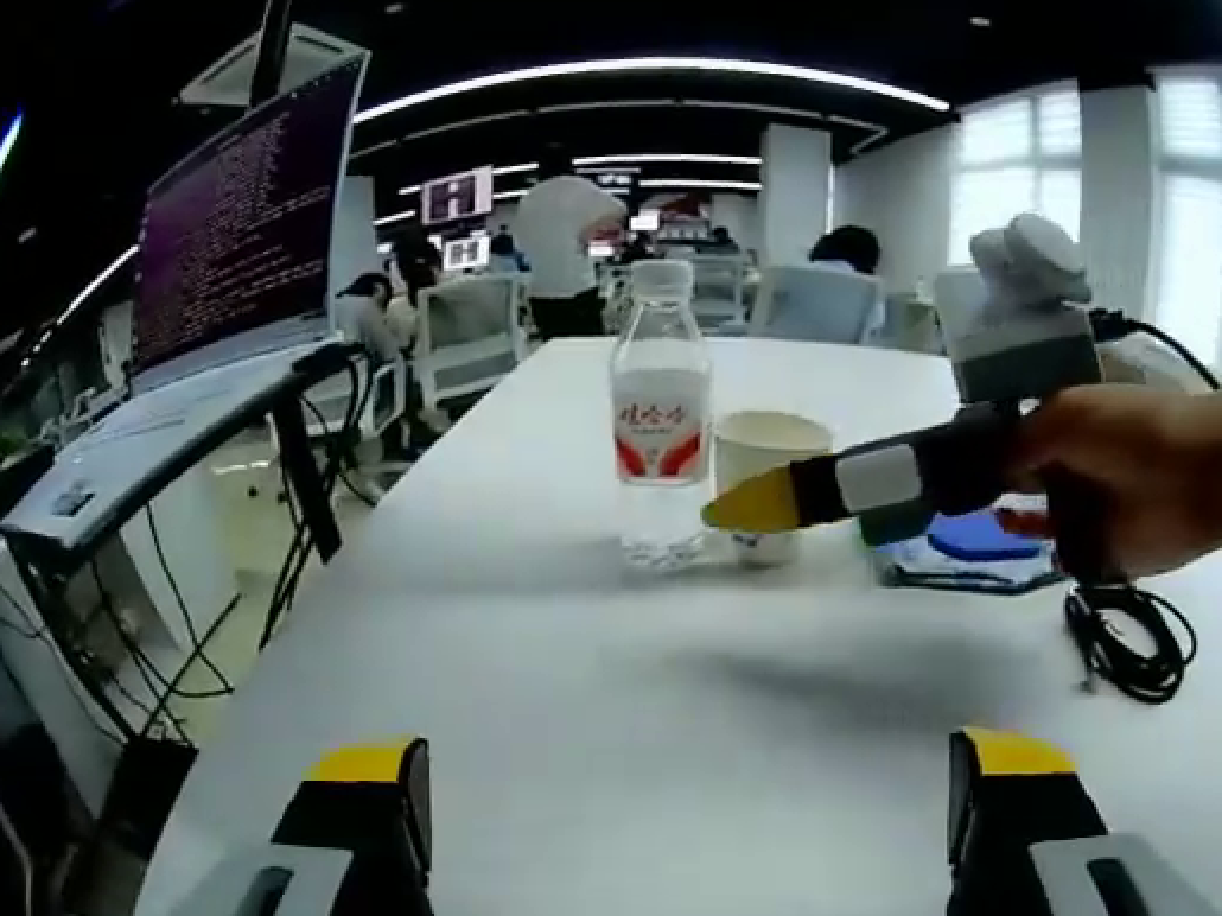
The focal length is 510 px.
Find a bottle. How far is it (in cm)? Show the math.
Position in the image: (663, 366)
Edge pixels: (613, 414), (708, 414)
Size in pixels = 708 − 613 = 95 px
True size ≈ 4.9 cm
Distance from the camera = focal length × true size ÷ size in pixels = 510 × 4.9 ÷ 95 = 26.3 cm
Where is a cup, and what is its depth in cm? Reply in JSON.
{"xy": [753, 449], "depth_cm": 26.5}
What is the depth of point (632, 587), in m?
0.291
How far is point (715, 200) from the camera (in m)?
5.075
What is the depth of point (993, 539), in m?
0.315
